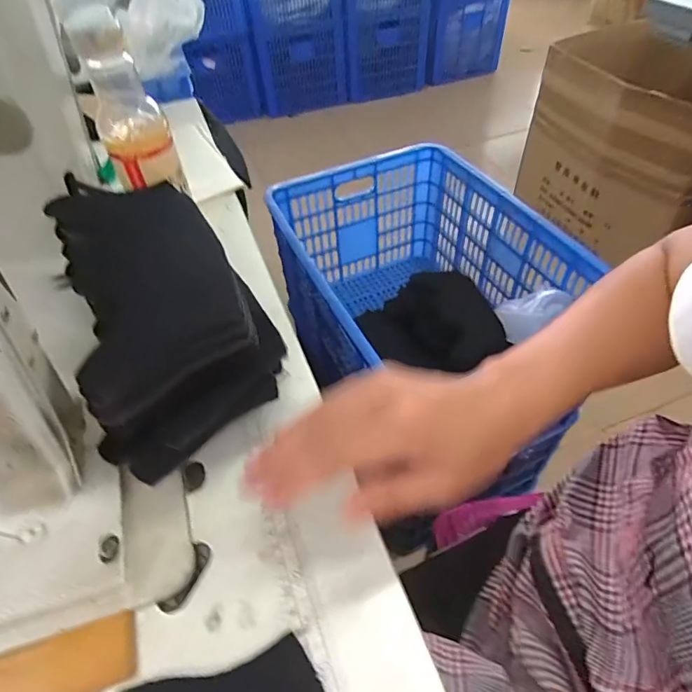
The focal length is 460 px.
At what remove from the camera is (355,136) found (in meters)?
2.345

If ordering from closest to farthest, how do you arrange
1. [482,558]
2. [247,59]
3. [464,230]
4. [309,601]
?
1. [309,601]
2. [482,558]
3. [464,230]
4. [247,59]

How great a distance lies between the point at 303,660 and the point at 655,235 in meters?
1.479

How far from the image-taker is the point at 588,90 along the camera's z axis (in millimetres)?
1230

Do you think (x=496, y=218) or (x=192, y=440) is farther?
(x=496, y=218)

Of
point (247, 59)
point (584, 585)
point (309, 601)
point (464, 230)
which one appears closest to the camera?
point (309, 601)

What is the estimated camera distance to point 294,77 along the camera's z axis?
2.319m

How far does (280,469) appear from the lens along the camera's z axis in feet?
0.787

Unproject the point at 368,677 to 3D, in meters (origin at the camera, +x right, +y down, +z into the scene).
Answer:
(0.012, 0.178, 0.247)

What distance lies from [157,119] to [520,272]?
675mm

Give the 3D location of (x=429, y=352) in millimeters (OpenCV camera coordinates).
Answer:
(146, 12, 798)

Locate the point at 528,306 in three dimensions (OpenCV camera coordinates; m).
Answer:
(0.275, -0.060, 0.690)

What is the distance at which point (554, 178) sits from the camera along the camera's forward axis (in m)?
1.535

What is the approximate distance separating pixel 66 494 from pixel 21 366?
10.2cm

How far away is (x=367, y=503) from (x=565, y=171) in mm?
1557

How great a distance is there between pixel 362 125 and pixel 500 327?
74.48 inches

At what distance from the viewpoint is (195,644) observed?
259 mm

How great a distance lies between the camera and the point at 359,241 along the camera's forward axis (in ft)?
3.489

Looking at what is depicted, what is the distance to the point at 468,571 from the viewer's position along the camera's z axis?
0.490 m

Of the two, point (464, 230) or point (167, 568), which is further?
point (464, 230)

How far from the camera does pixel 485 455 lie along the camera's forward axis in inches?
9.54

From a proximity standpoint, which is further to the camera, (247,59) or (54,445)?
(247,59)

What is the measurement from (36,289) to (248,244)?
20.9cm
